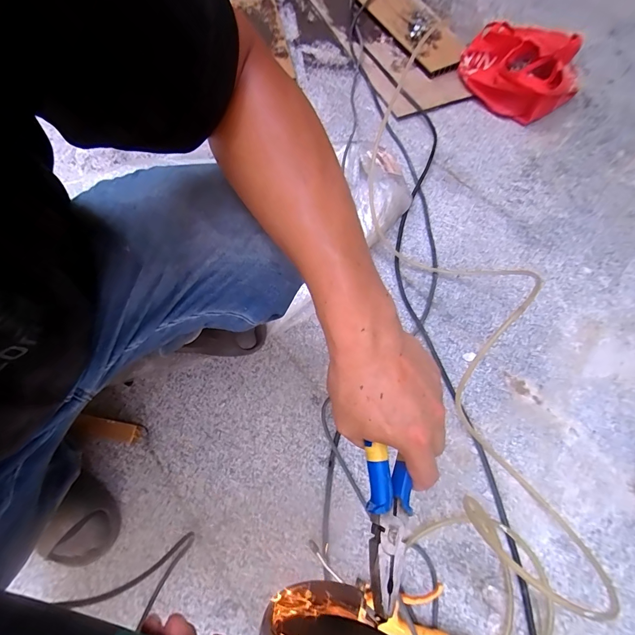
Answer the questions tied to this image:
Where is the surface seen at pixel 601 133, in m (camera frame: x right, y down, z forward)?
(0.792, -0.513, 0.946)

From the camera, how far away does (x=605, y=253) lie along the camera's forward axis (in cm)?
77.5

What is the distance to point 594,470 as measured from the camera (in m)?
0.59

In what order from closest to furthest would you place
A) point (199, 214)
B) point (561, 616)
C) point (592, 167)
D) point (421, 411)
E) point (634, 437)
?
1. point (421, 411)
2. point (199, 214)
3. point (561, 616)
4. point (634, 437)
5. point (592, 167)

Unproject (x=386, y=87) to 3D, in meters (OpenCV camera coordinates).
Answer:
(0.210, -0.696, 1.028)

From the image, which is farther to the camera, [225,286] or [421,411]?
[225,286]

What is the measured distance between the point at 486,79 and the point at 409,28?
320 millimetres

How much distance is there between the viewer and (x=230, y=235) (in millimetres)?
320

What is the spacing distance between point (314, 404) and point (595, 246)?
0.74 m

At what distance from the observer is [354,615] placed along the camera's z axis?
0.25 metres

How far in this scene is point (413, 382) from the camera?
25.8cm

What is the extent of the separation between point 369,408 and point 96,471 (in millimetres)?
591

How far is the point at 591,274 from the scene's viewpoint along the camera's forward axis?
0.75m

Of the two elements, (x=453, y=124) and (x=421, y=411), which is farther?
(x=453, y=124)

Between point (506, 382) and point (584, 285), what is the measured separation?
0.30 meters

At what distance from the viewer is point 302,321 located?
2.282 ft

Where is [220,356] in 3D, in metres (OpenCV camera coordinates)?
(-0.194, 0.079, 0.682)

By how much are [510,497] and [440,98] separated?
103.8 centimetres

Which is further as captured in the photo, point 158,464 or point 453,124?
point 453,124

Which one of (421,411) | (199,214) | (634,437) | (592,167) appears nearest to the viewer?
(421,411)

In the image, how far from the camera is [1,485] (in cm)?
33.9

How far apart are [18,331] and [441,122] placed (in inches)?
42.70

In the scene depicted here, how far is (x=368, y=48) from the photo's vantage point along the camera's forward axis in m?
1.09
